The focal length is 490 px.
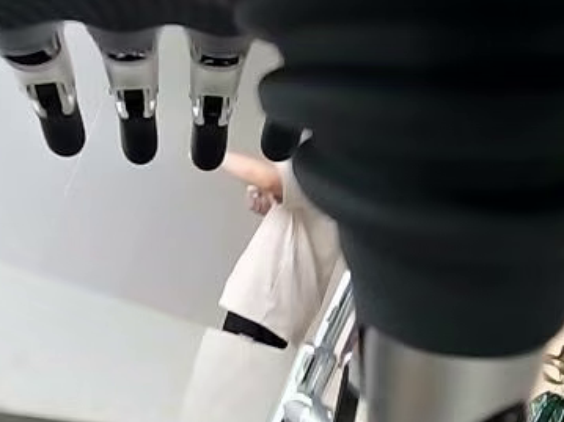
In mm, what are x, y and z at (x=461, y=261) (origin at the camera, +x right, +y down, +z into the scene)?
(16, 5, 48)

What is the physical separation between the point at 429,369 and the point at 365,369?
0.033ft

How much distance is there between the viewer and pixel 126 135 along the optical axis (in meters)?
0.18

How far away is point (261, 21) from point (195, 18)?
0.05 meters

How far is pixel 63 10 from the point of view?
92 mm

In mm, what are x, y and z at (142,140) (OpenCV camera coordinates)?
(-53, -27, 184)

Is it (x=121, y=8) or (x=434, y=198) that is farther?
(x=121, y=8)

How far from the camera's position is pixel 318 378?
1.363 ft

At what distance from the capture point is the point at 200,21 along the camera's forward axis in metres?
0.11

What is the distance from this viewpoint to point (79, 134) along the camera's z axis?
0.17 meters

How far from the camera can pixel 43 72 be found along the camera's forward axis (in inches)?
5.34

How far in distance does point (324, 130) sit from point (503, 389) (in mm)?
33

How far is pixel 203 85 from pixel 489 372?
0.12 meters

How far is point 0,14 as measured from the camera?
9.2 centimetres

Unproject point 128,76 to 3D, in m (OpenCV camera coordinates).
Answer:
(-0.047, -0.041, 0.147)

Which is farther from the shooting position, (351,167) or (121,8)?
(121,8)

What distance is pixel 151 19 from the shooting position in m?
0.10

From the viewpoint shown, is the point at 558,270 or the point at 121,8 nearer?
the point at 558,270

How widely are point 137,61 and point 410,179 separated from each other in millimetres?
115

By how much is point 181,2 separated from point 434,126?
0.228ft

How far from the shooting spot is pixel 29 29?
100mm
